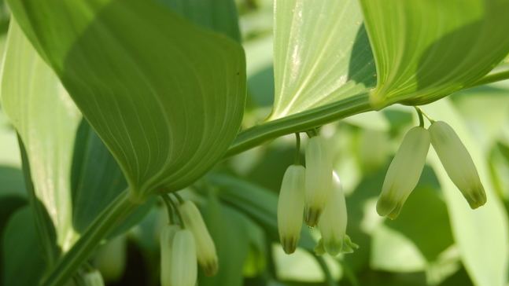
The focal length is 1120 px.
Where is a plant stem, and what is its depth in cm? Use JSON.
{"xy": [78, 258], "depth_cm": 24.2}
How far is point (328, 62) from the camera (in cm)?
23.6
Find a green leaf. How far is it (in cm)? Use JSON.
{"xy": [479, 222], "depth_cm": 31.9}
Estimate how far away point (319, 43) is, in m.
0.24
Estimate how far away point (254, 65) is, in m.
0.39
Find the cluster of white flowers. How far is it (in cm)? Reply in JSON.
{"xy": [313, 201], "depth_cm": 22.4}
